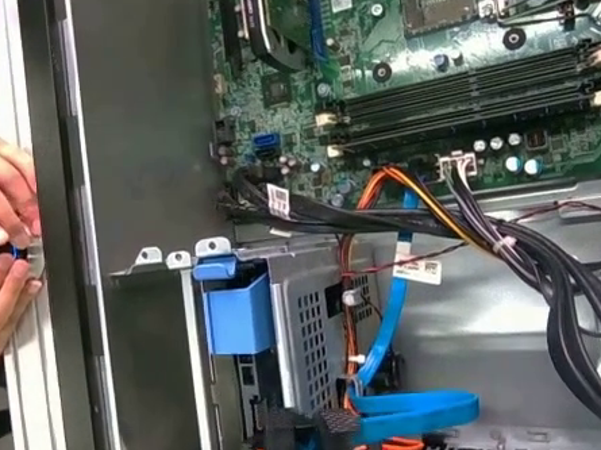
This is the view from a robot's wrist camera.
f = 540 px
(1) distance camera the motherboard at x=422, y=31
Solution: 32.1 centimeters
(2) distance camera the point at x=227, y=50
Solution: 36.9 centimeters
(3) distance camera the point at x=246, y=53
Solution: 37.1 centimeters
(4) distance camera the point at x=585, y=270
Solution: 23.6 centimeters
